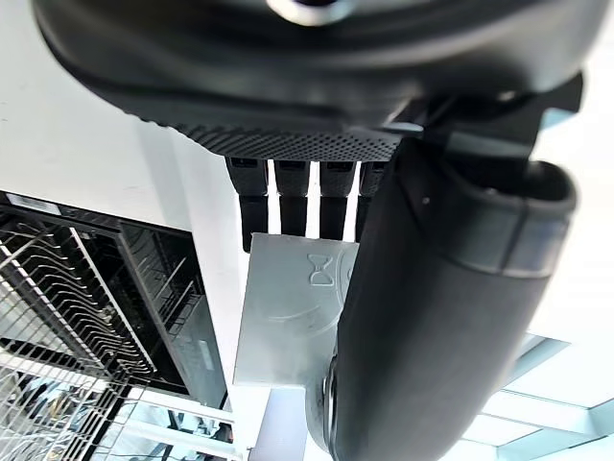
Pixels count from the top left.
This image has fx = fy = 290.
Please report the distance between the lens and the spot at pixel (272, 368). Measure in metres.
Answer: About 0.111 metres.
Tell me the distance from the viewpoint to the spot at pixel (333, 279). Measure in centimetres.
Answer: It's about 12.2 centimetres away.
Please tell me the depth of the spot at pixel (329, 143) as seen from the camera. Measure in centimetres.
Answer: I'd say 8.3 centimetres.
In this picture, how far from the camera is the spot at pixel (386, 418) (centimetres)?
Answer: Around 6.1 centimetres.
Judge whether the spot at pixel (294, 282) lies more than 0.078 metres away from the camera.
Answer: yes
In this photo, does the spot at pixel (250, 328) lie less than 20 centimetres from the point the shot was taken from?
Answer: yes
